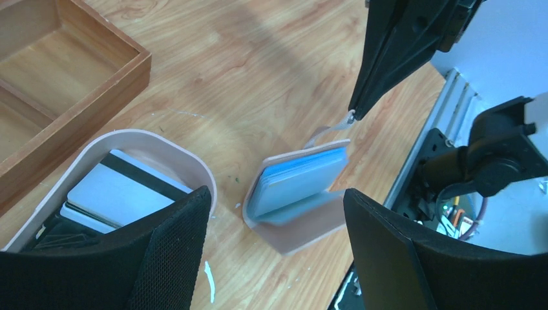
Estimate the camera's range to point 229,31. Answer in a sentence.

The range from the camera to point 229,31 is 344 mm.

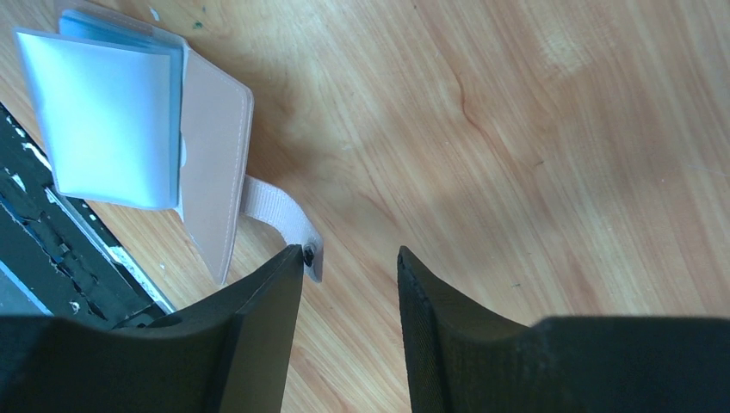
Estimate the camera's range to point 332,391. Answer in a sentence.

The range from the camera to point 332,391 is 271 mm.

